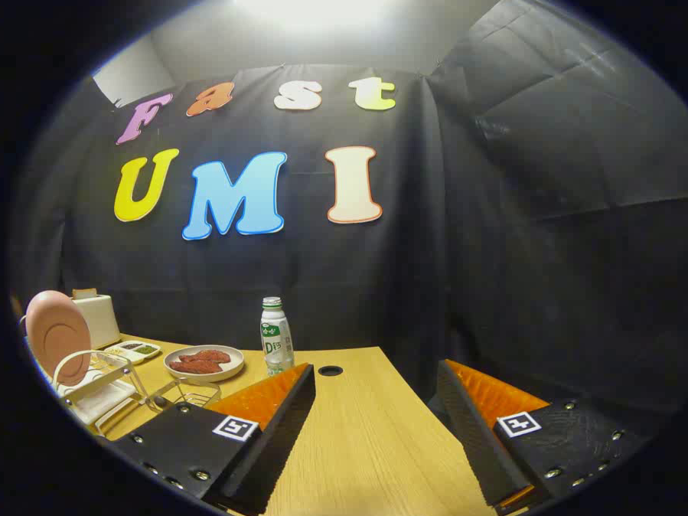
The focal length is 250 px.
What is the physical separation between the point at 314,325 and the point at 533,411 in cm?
66.0

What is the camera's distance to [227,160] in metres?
0.73

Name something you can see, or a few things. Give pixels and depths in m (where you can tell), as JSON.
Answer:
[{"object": "basket", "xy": [191, 393], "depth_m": 0.307}, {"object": "white dish rack", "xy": [92, 388]}, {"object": "pink plate", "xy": [57, 335]}]

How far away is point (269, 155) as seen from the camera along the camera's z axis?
2.463ft

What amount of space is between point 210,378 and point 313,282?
0.41 metres

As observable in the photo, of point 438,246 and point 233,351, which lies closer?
point 233,351

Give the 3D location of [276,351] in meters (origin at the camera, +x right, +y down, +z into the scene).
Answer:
(-0.130, 0.194, 0.426)

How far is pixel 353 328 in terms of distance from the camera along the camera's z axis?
0.69 meters

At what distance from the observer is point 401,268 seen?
2.425 ft

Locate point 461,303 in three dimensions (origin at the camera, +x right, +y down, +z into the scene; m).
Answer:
(0.340, 0.153, 0.666)

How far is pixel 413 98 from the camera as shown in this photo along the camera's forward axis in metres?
0.83

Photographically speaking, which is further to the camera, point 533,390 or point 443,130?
point 443,130

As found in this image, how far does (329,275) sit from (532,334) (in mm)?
547

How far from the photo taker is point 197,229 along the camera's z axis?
0.69m

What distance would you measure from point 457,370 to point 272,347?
0.39 m

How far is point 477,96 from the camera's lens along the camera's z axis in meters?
0.54

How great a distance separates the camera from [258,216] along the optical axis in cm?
71.5

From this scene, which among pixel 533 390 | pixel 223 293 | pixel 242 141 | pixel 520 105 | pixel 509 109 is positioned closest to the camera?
pixel 533 390
